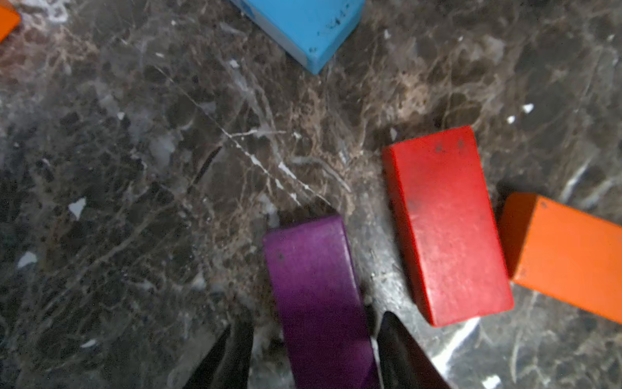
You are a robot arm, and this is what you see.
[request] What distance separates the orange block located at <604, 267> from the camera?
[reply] It's about 9.1cm away.
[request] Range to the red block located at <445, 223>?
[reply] Roughly 9.0cm.
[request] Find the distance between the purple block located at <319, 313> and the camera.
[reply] 9.1cm or so.
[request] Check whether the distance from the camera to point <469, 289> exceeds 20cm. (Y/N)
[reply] N
